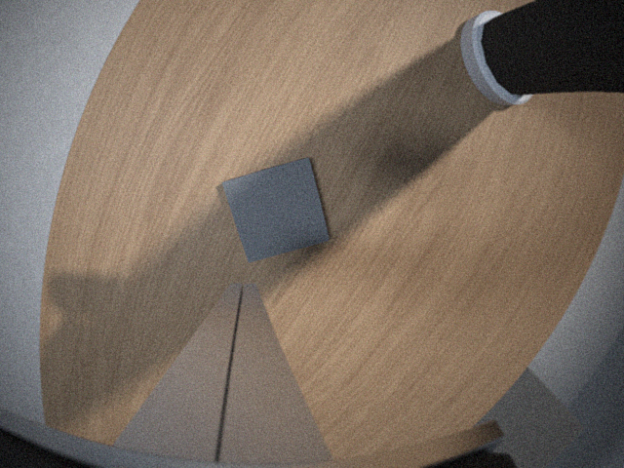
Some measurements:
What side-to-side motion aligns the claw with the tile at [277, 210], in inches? Probably 0.7 in right.
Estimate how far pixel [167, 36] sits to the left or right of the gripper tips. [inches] Roughly 2.5 in left.
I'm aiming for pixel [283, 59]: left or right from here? Right, judging by the image.
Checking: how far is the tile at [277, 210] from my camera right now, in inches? The camera is 8.2 in from the tile at [277, 210].
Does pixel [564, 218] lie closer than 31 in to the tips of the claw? yes
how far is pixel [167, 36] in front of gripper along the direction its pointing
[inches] 4.1 in forward.
